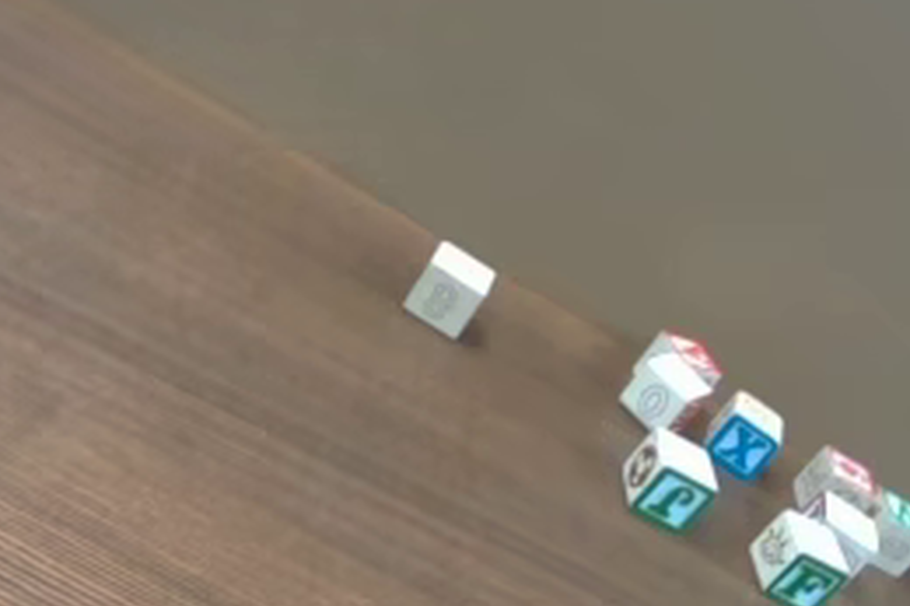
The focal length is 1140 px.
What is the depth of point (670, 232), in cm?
63.3
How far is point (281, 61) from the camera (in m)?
0.61
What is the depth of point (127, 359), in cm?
40.4
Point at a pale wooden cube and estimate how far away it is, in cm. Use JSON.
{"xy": [796, 548], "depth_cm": 51.2}
